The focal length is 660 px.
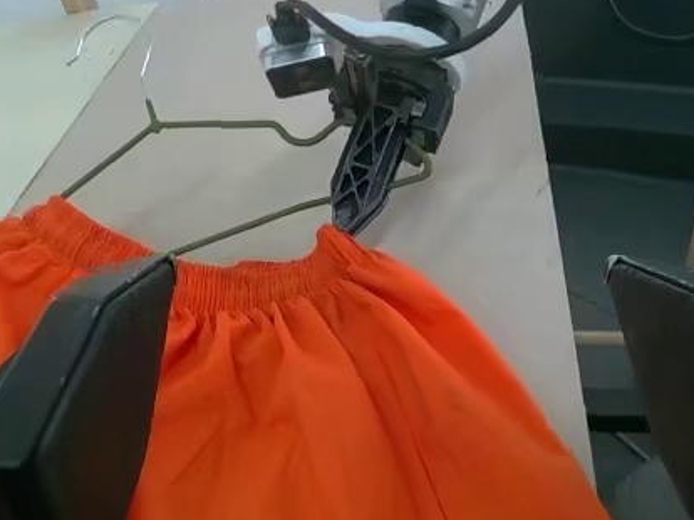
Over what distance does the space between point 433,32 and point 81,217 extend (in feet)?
0.80

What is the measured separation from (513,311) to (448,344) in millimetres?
52

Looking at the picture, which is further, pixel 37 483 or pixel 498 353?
pixel 498 353

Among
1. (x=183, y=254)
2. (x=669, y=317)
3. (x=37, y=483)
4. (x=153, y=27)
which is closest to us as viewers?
(x=37, y=483)

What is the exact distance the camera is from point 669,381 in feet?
0.29

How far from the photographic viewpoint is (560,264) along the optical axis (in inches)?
14.21

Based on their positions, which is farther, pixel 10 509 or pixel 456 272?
pixel 456 272

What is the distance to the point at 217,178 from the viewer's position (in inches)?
19.15

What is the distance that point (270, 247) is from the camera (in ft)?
1.38

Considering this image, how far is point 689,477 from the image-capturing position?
0.271 feet

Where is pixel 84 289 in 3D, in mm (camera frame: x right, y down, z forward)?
(-34, 4, 83)

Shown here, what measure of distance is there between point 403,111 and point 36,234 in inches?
9.37

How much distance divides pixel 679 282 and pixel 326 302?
262mm

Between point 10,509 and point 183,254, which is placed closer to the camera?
point 10,509

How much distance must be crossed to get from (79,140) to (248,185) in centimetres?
20.0

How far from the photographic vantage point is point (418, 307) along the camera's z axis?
0.33 m

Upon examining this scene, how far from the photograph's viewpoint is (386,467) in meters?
0.28

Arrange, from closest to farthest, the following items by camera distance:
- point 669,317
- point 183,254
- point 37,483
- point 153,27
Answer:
point 37,483
point 669,317
point 183,254
point 153,27

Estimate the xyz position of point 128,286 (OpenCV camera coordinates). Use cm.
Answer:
(-2.9, 0.3, 8.6)

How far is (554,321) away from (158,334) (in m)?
0.27

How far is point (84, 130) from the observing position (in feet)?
1.92

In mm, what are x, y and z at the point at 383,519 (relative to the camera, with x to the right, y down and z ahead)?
(14, 104, 269)

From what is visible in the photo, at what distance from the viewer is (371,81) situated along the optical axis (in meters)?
0.38
